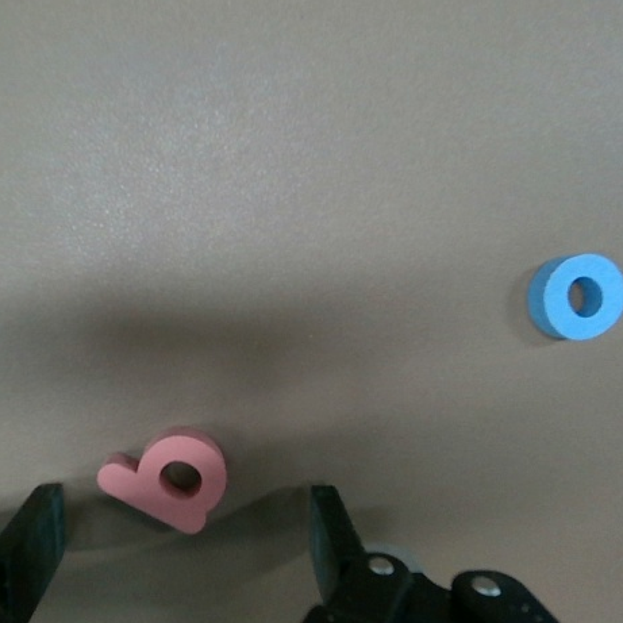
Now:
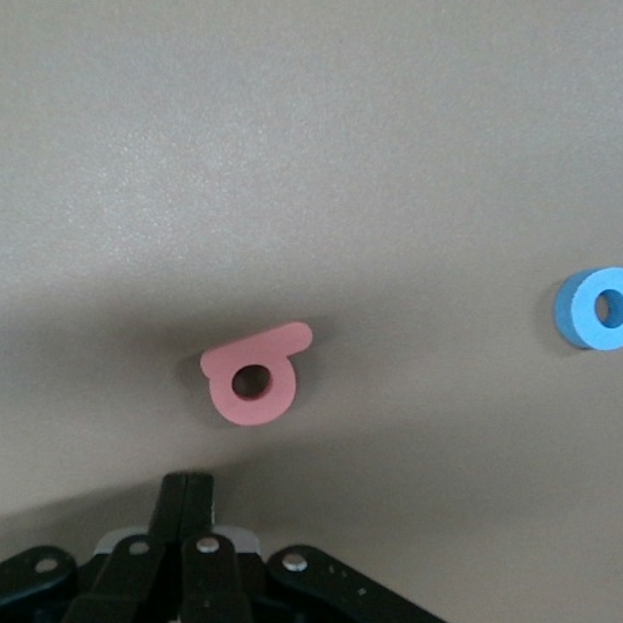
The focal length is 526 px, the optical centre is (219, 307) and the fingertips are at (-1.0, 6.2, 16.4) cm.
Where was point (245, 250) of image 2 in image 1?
[203, 238]
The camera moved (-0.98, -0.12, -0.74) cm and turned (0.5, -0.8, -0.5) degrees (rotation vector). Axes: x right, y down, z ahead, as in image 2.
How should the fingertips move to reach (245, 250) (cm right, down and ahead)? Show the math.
Same point in image 1: (203, 238)
Lens distortion: small
Corrected for the turn = (203, 238) rotated by (-0.5, 0.8, 0.5) degrees = (211, 243)
Shift in x = 211 - 245 = -34 px
Pixels from centre = 211 - 219 = -8 px
Depth = (focal length · move right - pixels from centre · move ahead) / shift = (526 · (-0.98) - (-8) · (-0.74)) / (-34) = (-515.48 - 5.92) / (-34) = -521.4 / (-34) = 15.3 cm
Right of the camera = (x - centre x) · depth / focal length = (245 - 219) · 15.3 / 526 = 0.8 cm
Down from the camera = (y - centre y) · depth / focal length = (250 - 307) · 15.3 / 526 = -1.7 cm
Offset = (right, down, depth) - fingertips = (0.8, -1.7, 15.3) - (-1.0, 6.2, 16.4) = (1.8, -7.9, -1.1) cm
Between the fingers? no
